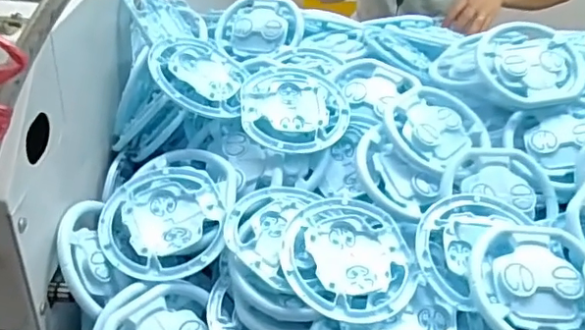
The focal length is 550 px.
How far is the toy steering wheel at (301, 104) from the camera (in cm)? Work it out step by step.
Edges: (240, 109), (350, 109)
Actual size ≈ 10.4 cm
Size in pixels = 350 - 240 = 110 px
Distance = focal length * actual size / size in pixels = 550 * 10.4 / 110 = 52.0 cm
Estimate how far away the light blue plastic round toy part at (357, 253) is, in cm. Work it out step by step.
Edges: (279, 261), (415, 261)
Actual size ≈ 10.5 cm
Size in pixels = 415 - 279 = 136 px
Distance = focal length * actual size / size in pixels = 550 * 10.5 / 136 = 42.5 cm
